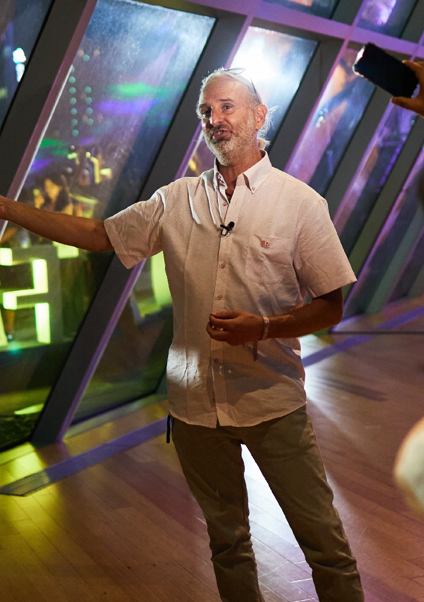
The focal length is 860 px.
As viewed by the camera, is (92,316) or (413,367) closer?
(92,316)

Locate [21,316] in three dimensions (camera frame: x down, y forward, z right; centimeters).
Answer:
(9, 481, -108)

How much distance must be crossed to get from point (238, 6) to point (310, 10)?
1.54m

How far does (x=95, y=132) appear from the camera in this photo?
4.85 meters

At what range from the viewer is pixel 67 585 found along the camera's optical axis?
3401mm

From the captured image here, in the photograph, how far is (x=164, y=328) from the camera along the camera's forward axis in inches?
247

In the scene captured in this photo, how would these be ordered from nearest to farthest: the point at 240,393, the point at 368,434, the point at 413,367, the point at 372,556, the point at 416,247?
the point at 240,393 → the point at 372,556 → the point at 368,434 → the point at 413,367 → the point at 416,247

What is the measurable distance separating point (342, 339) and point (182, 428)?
607 centimetres

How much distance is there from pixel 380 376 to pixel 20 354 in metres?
3.20

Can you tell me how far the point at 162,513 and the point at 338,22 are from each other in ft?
12.1

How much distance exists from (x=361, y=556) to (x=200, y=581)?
0.70 m

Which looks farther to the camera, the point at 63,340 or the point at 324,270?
the point at 63,340

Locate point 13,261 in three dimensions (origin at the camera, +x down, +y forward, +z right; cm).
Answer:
(-22, 469, -110)

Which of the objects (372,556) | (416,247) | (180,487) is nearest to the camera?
(372,556)

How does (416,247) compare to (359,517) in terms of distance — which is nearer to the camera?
(359,517)

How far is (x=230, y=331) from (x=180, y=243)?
410 mm

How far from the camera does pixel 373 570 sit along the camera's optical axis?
139 inches

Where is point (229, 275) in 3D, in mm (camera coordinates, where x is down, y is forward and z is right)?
(-78, 2581, 52)

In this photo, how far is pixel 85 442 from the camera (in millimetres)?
5242

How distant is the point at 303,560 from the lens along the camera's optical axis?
3.63 m

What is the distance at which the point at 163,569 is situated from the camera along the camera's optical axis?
3.54 m

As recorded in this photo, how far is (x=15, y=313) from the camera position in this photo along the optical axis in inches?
188

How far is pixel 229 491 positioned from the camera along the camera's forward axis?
2656mm
